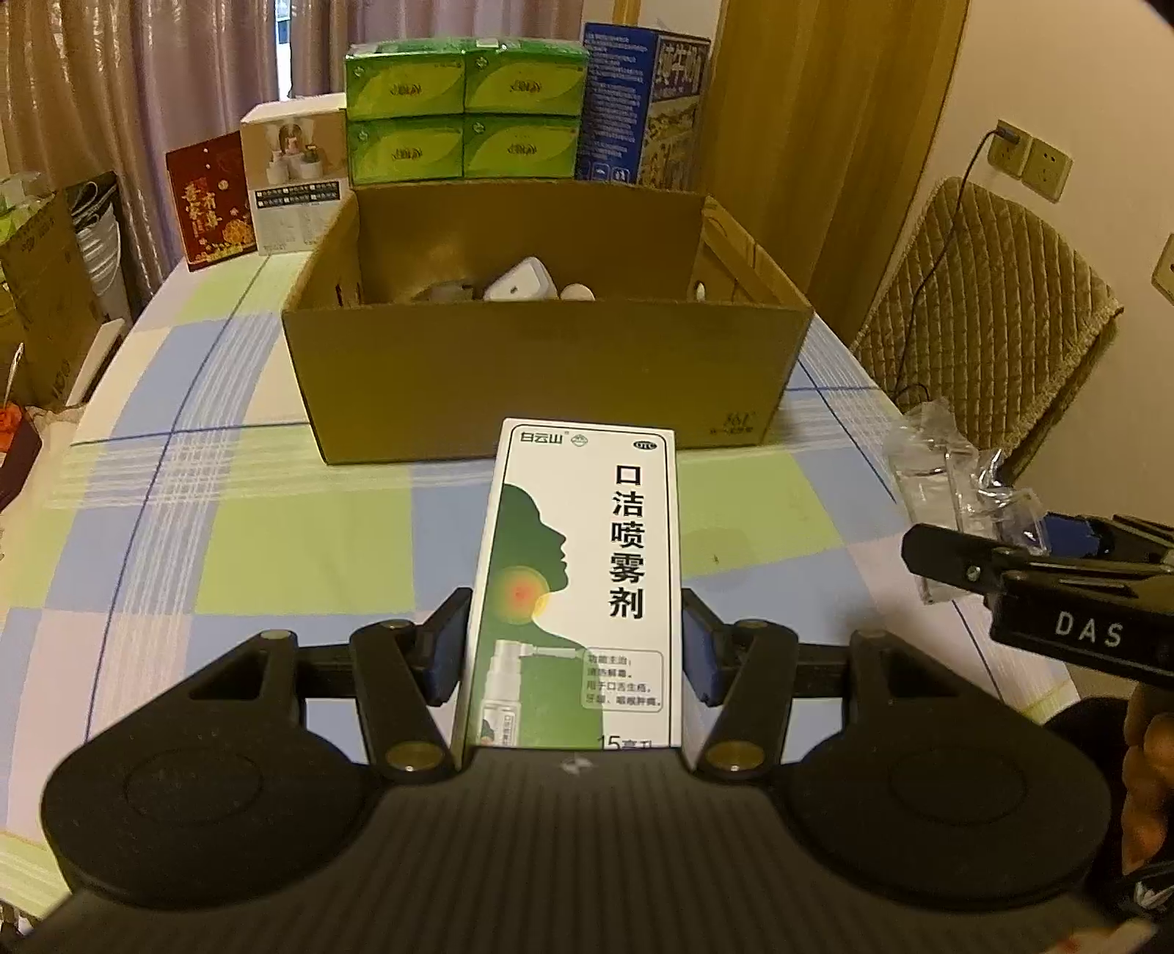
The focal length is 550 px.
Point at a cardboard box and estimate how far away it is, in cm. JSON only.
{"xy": [397, 379], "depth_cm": 30.6}
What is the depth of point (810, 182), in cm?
78.0
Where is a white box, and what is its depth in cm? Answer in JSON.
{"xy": [572, 650], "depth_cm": 12.3}
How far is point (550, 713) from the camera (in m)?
0.114
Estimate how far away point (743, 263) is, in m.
0.402
